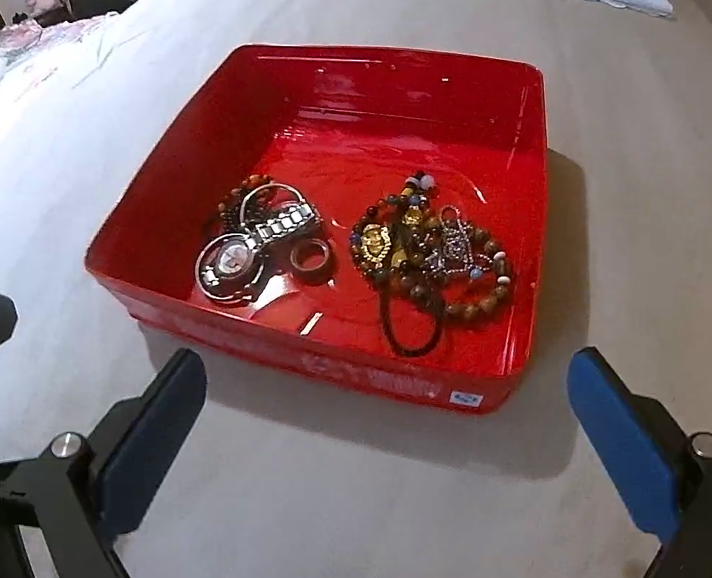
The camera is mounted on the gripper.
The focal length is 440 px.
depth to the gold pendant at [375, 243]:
0.284 meters
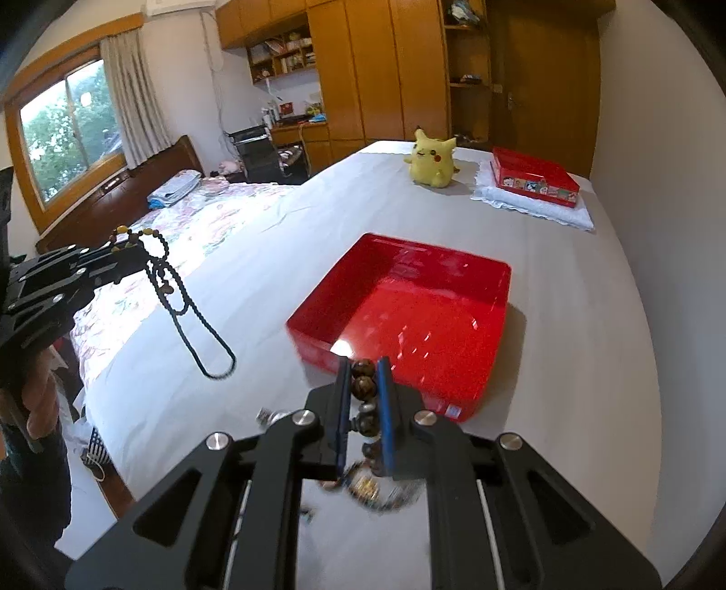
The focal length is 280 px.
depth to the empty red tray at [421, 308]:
0.421 meters
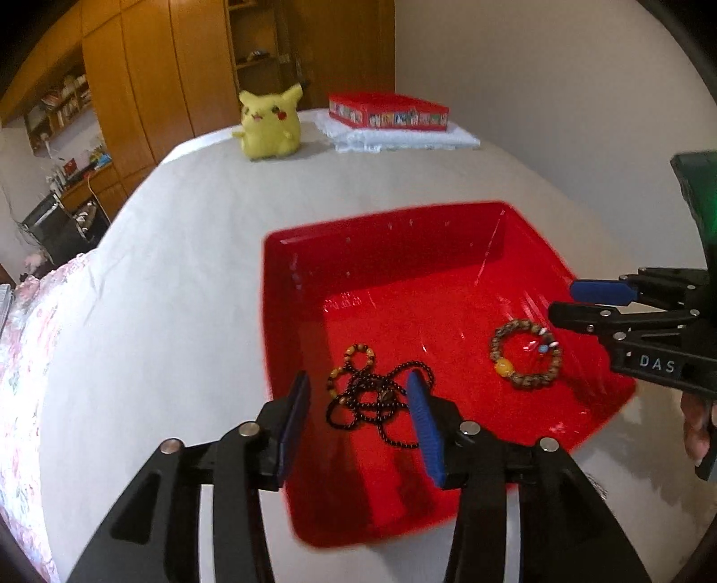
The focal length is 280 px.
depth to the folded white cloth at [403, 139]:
0.502 meters
